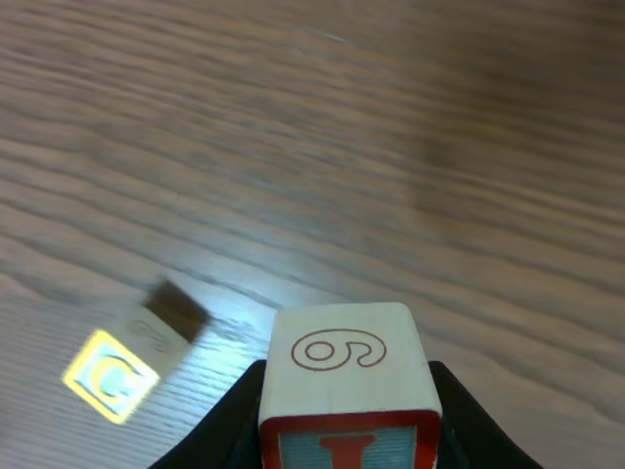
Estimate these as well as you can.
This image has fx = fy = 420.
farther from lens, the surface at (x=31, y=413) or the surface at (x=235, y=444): surface at (x=31, y=413)
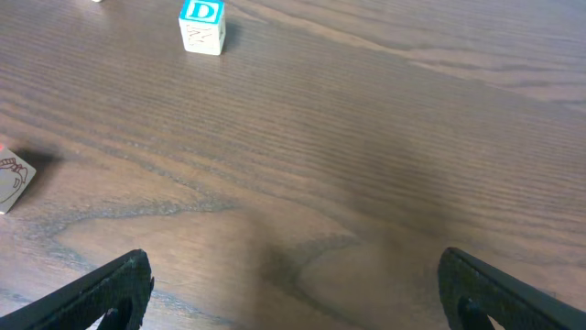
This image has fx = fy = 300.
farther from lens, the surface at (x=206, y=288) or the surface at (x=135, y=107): surface at (x=135, y=107)
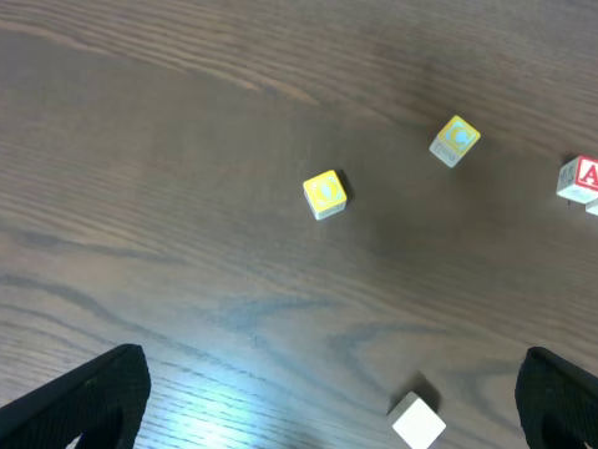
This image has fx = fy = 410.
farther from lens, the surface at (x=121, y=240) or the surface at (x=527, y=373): surface at (x=121, y=240)
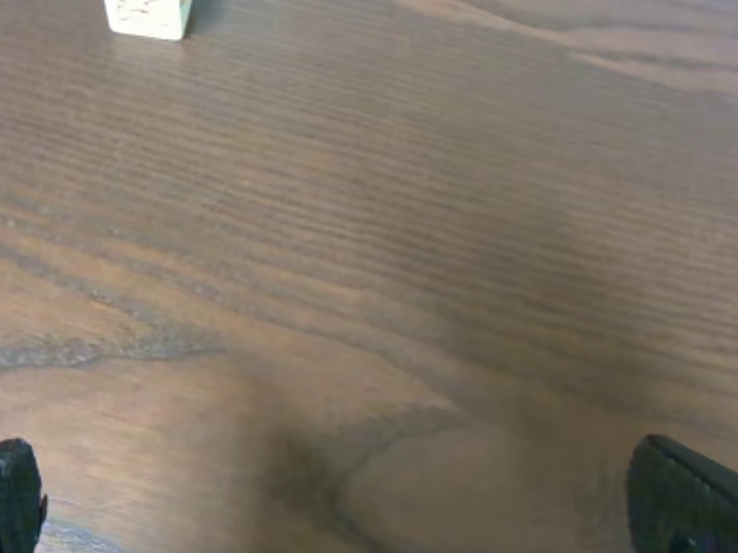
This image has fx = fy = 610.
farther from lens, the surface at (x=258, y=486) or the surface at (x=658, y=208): surface at (x=658, y=208)
